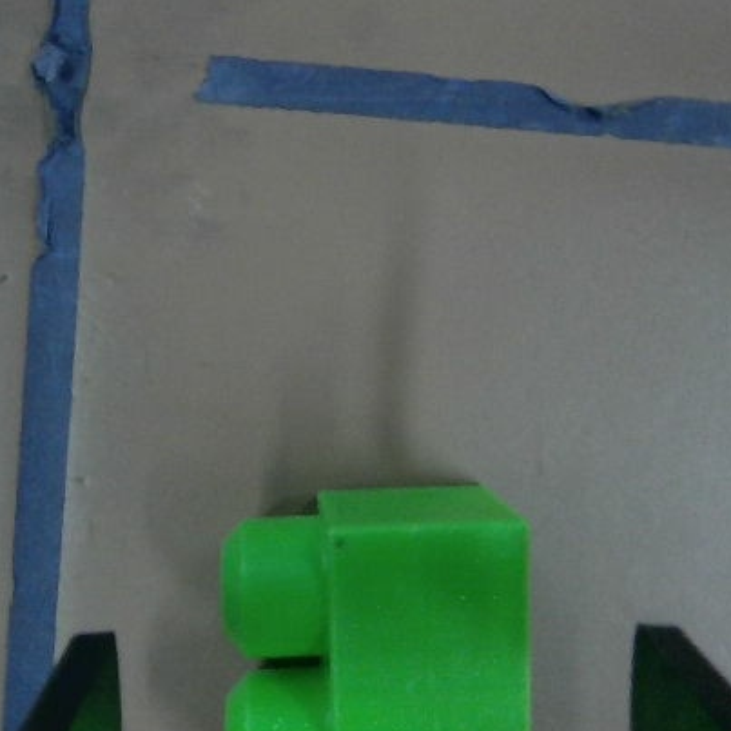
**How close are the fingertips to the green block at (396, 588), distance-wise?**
Around 1.5 centimetres.

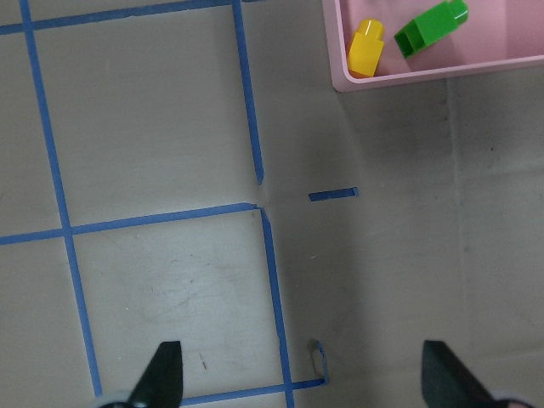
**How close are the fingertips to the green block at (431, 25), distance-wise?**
Around 37.0 centimetres.

